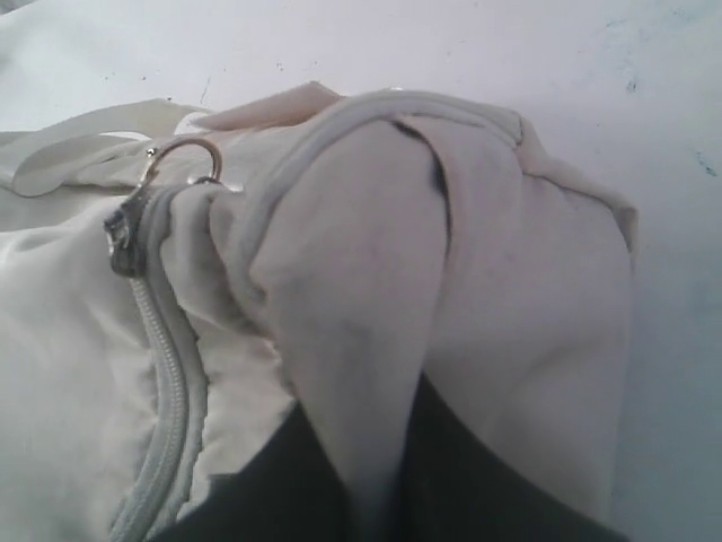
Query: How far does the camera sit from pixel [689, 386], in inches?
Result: 10.2in.
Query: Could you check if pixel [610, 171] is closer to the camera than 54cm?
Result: Yes.
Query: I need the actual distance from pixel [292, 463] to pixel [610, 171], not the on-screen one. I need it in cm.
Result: 30.0cm.
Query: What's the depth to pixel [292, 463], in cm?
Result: 7.7cm.
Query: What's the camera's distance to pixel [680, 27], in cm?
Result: 33.9cm.
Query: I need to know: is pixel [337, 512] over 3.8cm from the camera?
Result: Yes.
